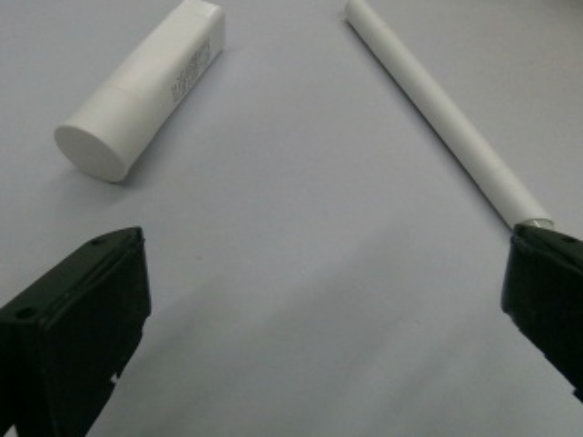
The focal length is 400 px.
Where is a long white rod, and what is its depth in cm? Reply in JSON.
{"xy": [518, 208], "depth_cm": 14.2}
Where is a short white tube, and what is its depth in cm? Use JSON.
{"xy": [102, 137], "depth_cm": 12.3}
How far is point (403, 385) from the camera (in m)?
0.115
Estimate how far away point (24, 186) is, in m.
0.136
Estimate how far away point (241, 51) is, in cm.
18.7
